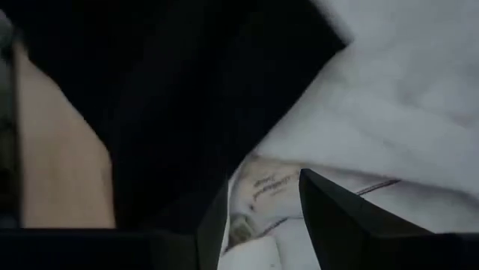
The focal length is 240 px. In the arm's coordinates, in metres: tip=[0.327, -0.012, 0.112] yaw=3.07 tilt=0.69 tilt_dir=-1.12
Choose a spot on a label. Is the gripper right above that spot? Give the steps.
Label: at (262, 187)
Spot straight below the gripper: (303, 184)
Gap right in the picture ≈ -0.038 m
Gap up in the picture ≈ -0.003 m
Picture right, in the arm's axes = (cos(yaw), sin(yaw)) = (cos(3.07), sin(3.07)) = (-0.997, 0.072)
Picture up, in the arm's axes = (-sin(yaw), cos(yaw)) = (-0.072, -0.997)
Move = gap right * picture right + gap up * picture up = -0.038 * (-0.997, 0.072) + (-0.003) * (-0.072, -0.997) = (0.038, 0.000) m
Goal = tip + move = (0.327, -0.012) + (0.038, 0.000) = (0.365, -0.012) m
Length of the move = sqrt(0.038^2 + 0.000^2) = 0.038 m
Lined up (within 0.02 m)? 0.038 >= 0.02, so no
